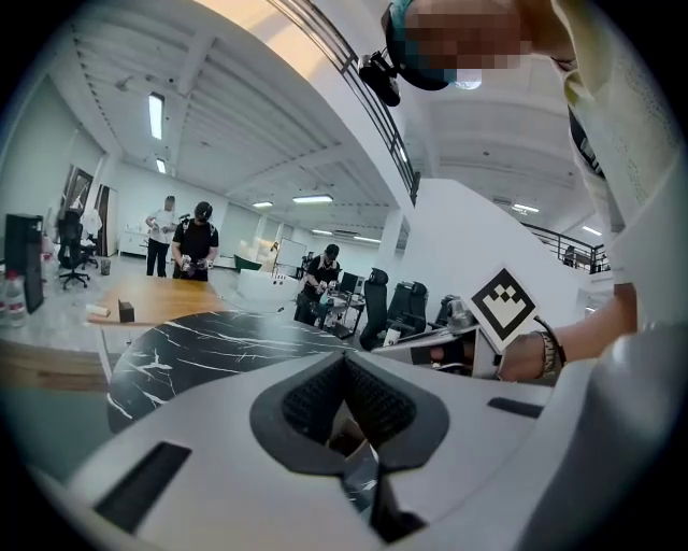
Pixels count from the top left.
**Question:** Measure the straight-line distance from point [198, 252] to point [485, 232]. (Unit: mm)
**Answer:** approx 4917 millimetres

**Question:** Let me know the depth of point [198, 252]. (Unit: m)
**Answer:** About 1.451 metres.

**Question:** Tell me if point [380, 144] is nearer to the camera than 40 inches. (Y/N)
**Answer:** N

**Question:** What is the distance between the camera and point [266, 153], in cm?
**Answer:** Roughly 222.0 centimetres from the viewpoint.

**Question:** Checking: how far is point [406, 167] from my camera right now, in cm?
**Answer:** The camera is 300.3 centimetres from point [406, 167].

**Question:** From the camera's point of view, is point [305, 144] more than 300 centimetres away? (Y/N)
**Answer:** N

